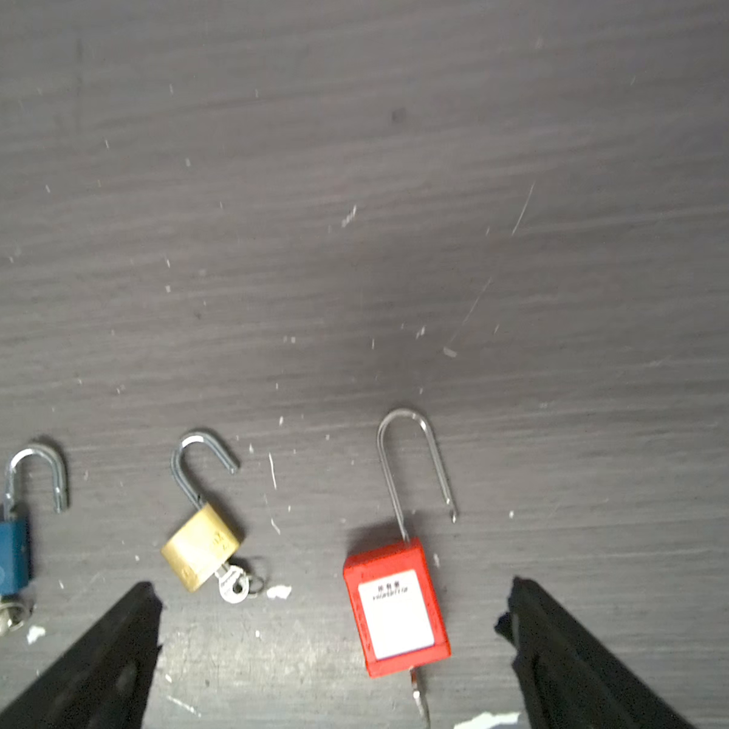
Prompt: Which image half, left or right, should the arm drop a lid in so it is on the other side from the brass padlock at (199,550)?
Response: right

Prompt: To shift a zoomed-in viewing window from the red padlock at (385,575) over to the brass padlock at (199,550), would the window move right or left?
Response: left

